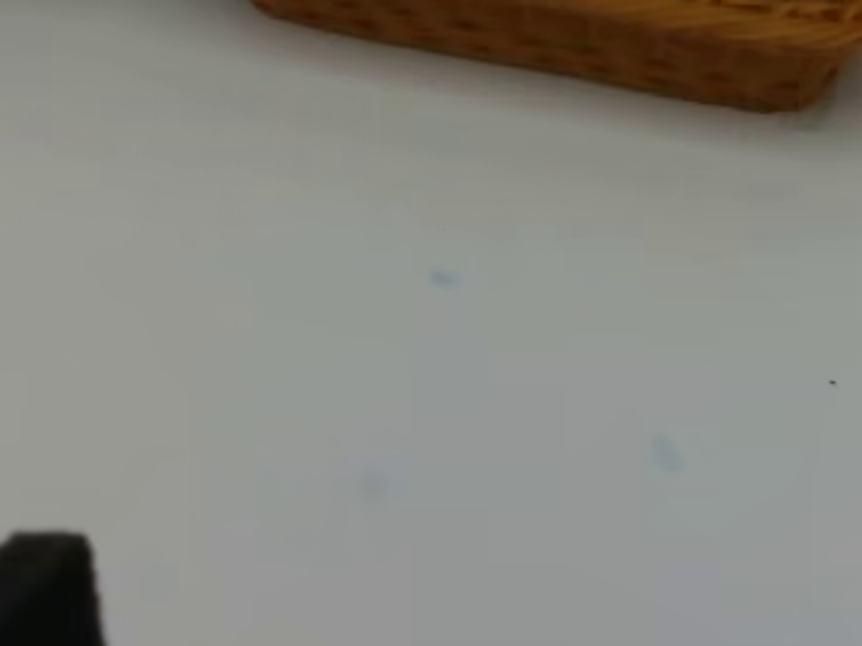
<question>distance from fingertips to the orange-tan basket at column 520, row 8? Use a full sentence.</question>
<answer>The distance separating the orange-tan basket at column 520, row 8 from the fingertips is 43.7 cm.</answer>
